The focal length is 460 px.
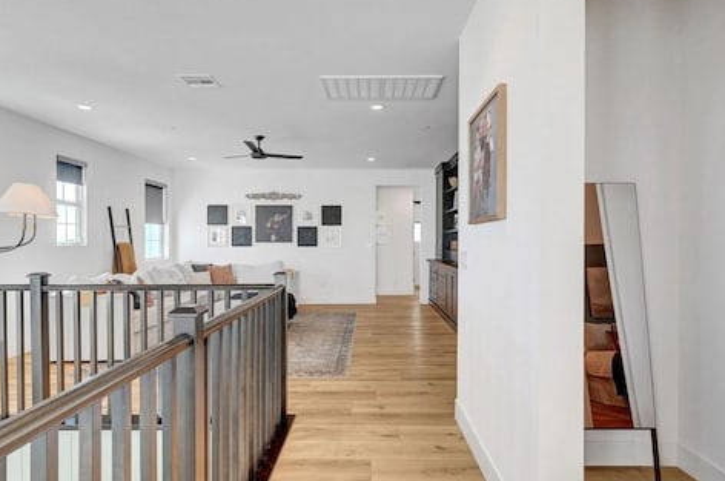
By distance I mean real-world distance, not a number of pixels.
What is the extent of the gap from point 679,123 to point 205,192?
8.14 meters

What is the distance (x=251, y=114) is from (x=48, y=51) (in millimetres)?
1982

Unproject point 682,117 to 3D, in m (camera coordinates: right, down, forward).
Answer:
(1.70, -0.65, 2.41)

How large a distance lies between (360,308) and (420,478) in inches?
232

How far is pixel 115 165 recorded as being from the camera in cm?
707

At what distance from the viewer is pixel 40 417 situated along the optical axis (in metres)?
0.87

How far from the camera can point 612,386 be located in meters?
2.33

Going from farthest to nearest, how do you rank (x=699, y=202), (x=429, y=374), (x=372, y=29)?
(x=429, y=374) → (x=372, y=29) → (x=699, y=202)

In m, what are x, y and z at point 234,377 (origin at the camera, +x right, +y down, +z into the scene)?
(-0.56, 0.60, 2.00)

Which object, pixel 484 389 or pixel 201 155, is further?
pixel 201 155

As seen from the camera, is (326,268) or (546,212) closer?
(546,212)

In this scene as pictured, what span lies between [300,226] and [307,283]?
1115mm

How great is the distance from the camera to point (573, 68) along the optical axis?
5.31ft

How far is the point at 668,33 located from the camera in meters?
2.43

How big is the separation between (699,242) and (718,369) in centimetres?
63

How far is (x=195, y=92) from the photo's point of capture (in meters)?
4.32

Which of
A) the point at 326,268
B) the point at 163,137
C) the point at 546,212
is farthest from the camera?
the point at 326,268

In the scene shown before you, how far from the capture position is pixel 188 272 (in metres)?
6.96

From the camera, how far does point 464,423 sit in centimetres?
286

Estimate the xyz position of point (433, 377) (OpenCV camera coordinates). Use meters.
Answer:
(0.64, 1.23, 4.10)

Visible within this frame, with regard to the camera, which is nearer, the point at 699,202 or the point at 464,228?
the point at 699,202

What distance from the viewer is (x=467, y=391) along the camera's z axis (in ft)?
9.37

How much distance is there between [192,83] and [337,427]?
3122 millimetres
